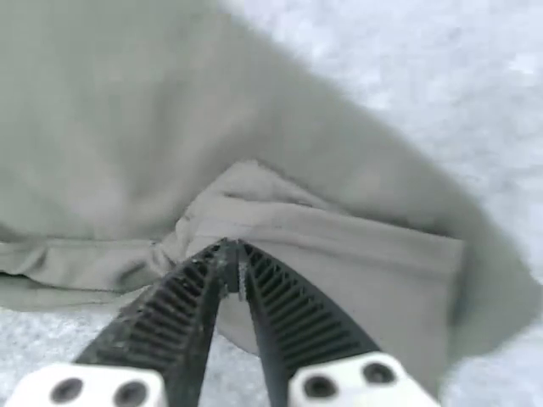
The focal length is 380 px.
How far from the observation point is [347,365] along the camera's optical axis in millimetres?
77

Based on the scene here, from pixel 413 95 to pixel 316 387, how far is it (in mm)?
135

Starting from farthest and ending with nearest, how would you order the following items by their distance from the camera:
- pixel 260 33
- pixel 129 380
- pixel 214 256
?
pixel 260 33
pixel 214 256
pixel 129 380

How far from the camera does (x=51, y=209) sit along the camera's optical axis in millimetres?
165

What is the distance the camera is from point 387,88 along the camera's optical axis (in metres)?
0.17

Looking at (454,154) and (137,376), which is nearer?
(137,376)

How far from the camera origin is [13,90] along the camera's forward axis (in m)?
0.15

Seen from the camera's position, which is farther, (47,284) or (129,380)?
(47,284)

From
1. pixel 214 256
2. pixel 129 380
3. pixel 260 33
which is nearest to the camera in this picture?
pixel 129 380

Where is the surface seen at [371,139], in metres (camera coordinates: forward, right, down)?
(0.170, 0.046, -0.026)

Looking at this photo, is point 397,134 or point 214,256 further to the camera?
point 397,134

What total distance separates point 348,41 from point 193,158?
8.1 cm

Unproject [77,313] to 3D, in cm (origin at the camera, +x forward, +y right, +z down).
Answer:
(16.8, -8.2, 5.0)

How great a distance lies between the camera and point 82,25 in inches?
5.94

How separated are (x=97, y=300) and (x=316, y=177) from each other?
0.11 meters

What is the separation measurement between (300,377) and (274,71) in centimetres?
12.2

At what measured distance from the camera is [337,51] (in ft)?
0.53

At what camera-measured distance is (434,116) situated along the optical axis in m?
0.17

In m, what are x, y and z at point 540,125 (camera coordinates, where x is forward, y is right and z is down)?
(0.177, 0.126, -0.034)

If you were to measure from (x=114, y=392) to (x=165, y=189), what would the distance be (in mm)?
104

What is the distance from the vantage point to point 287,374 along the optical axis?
80 millimetres

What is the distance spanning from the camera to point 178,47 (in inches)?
6.09

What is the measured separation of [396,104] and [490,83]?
0.142ft
